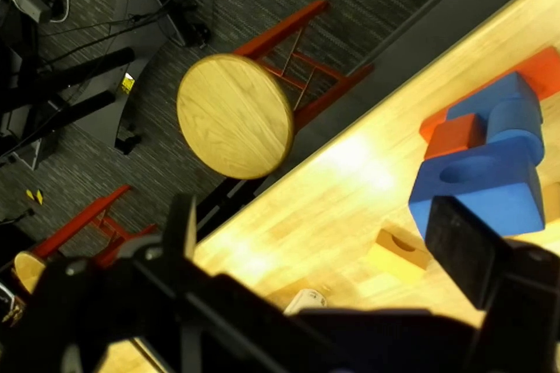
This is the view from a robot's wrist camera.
[INFO] the yellow-orange block at 403,260 real width: 5 centimeters
[INFO] the yellow-orange block at 403,260 → the holed blue block at 486,174 length: 34 centimeters
